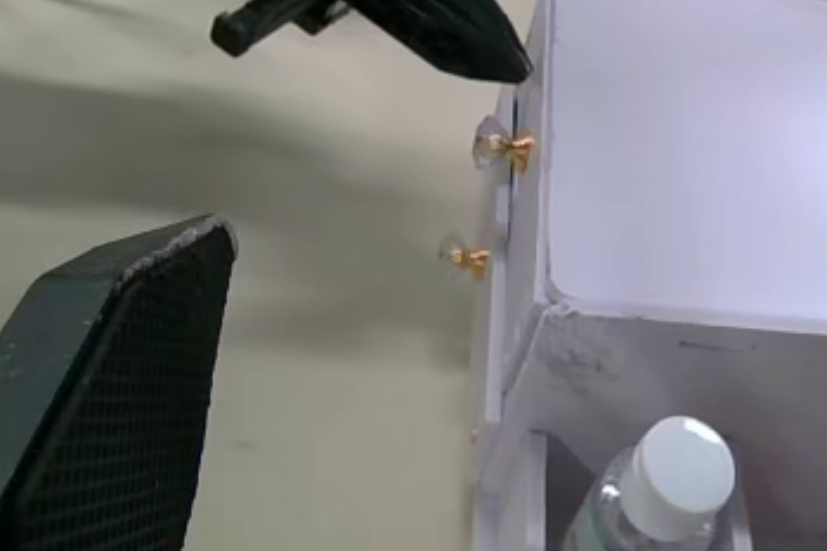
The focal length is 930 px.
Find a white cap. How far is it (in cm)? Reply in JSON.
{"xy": [676, 478], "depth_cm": 20.3}
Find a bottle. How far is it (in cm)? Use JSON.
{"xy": [646, 521], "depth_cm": 20.8}
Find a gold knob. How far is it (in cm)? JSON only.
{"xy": [495, 147], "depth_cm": 31.9}
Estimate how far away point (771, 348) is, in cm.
23.0
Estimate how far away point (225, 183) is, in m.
0.367
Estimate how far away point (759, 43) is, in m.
0.288
